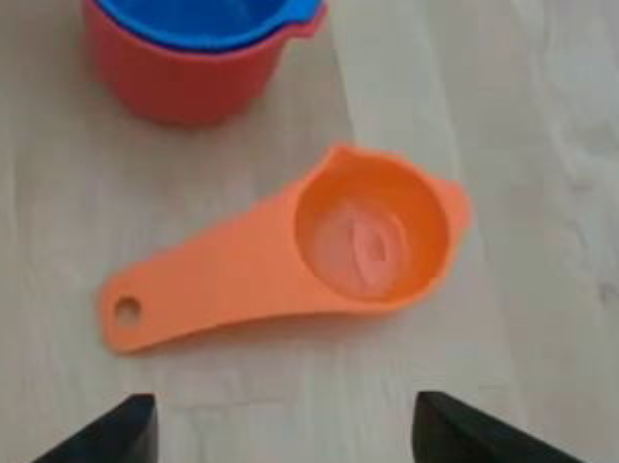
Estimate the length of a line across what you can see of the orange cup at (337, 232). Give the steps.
Physical span ≈ 12.4 cm
Opposite edges: (126, 267), (468, 211)
Span in the image = √((468 - 126)² + (267 - 211)²) = 347 px
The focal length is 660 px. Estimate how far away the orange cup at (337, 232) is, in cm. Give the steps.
Depth = focal length × physical span / span in the image = 660 × 12.4 / 347 = 23.6 cm
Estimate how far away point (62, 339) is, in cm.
23.7
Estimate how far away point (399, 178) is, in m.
0.242
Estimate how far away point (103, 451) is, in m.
0.080
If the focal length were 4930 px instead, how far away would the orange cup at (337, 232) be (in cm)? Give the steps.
Depth = focal length × physical span / span in the image = 4930 × 12.4 / 347 = 176.2 cm
